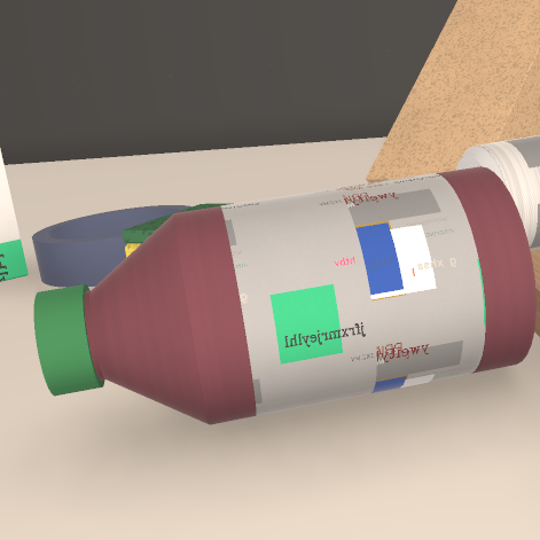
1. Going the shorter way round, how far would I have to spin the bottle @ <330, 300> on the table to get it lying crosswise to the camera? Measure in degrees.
7
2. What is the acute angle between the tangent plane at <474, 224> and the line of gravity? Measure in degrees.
41
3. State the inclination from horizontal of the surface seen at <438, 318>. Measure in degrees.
85
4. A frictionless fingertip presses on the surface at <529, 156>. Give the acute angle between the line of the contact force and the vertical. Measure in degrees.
38
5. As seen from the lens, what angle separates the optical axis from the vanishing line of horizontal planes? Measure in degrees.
14
